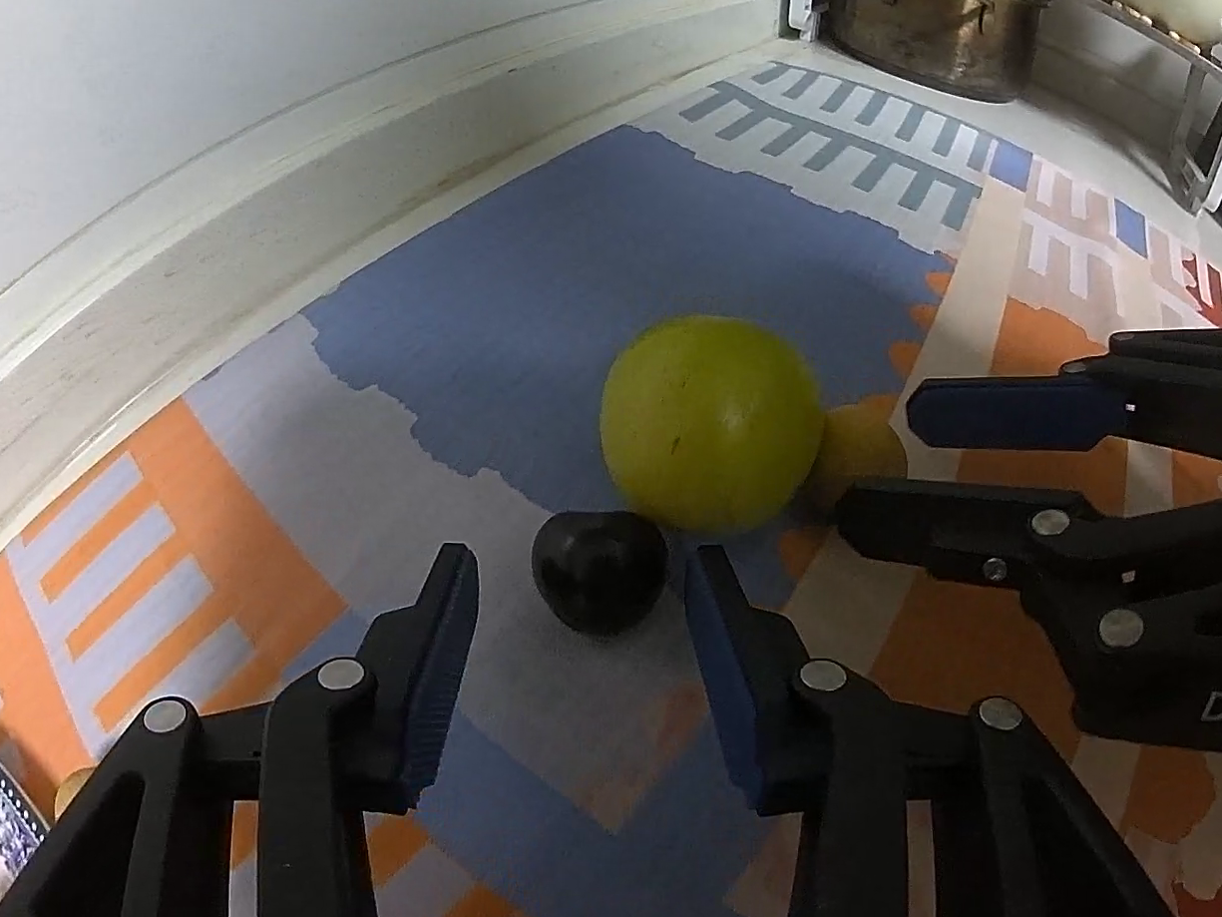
Measured across, the plum @ [601, 571] comes to one inch.
Judging by eye, the pomelo @ [710, 423] is five inches from the camera.
The distance between the lens and the plum @ [601, 571] is five inches.
